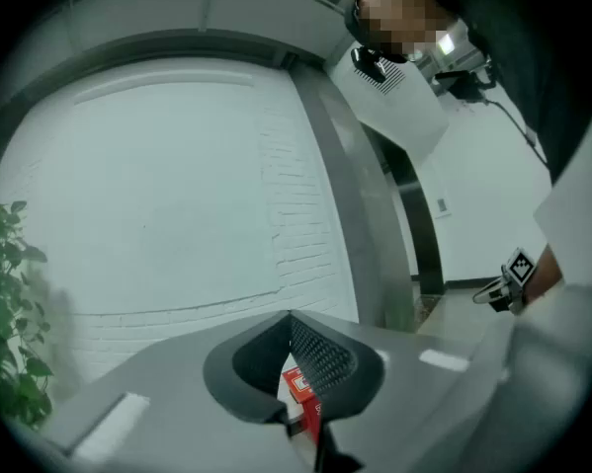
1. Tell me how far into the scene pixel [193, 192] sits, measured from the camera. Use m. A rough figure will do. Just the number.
0.57
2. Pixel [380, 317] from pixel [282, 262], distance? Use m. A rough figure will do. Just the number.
0.70
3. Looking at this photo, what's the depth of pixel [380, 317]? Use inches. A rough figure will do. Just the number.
31
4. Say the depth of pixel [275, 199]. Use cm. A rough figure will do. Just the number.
75
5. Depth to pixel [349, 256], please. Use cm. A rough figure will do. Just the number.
94
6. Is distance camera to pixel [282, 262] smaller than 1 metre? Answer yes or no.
yes
